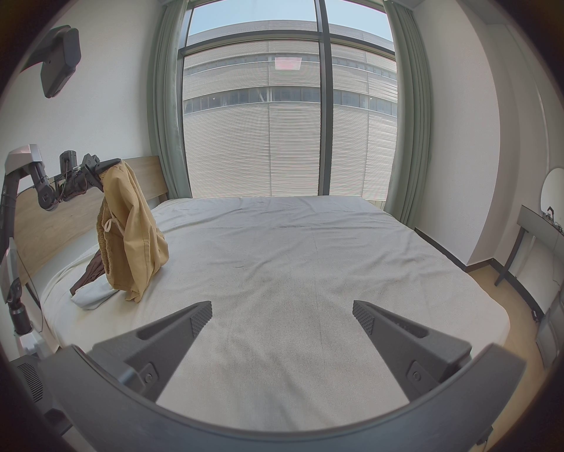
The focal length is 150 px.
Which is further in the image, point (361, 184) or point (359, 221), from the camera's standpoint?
point (361, 184)

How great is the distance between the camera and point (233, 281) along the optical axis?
440 millimetres

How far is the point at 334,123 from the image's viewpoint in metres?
1.179

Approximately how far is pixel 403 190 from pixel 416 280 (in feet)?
4.159

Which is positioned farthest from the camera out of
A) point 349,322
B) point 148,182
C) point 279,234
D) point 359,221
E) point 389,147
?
point 389,147

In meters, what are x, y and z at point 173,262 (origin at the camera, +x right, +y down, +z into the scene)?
(-0.424, 0.141, 0.510)

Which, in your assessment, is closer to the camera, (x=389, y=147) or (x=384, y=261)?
(x=384, y=261)

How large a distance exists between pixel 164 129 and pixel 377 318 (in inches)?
70.23

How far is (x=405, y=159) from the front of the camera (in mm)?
1123

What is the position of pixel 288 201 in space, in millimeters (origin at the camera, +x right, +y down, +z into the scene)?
(53, -195, 1193)

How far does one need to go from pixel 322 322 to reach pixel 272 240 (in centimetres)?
40.8

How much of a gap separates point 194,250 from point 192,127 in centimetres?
138.8

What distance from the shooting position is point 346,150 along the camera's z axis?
1273 mm

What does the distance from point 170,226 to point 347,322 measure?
98.8 centimetres

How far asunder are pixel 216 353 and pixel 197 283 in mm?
238

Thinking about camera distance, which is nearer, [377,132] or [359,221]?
[359,221]

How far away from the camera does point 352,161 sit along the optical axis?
51.72 inches

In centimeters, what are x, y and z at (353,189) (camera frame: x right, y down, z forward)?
(72.3, -37.6, 142.3)

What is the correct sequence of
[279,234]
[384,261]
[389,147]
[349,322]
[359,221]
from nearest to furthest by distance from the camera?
[349,322], [384,261], [279,234], [359,221], [389,147]

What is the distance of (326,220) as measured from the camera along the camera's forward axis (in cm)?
84.0

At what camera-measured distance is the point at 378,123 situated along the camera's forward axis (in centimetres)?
114.4

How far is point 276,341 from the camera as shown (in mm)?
274

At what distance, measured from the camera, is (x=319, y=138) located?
4.342 feet
